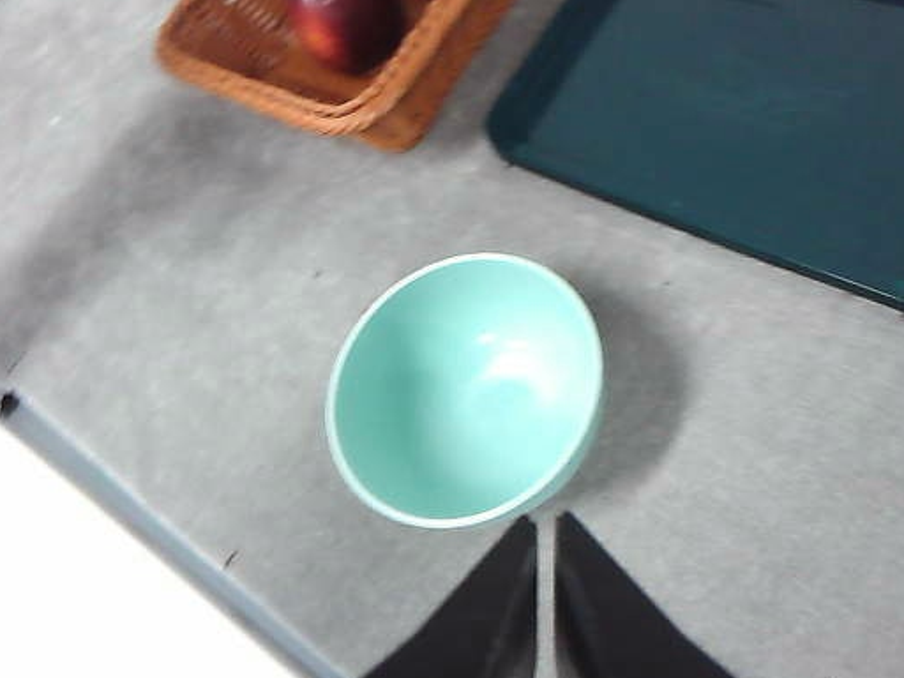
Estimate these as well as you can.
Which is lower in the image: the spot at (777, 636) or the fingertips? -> The spot at (777, 636)
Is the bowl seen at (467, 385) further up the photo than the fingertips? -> Yes
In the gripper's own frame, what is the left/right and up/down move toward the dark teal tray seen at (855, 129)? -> 146 mm to the right, 33 mm up
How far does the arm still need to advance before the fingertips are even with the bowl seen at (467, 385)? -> 248 mm
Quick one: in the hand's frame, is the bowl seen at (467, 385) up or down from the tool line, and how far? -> 83 mm down
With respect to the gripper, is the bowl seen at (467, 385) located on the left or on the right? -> Left
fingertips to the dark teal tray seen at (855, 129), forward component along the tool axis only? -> 280 mm
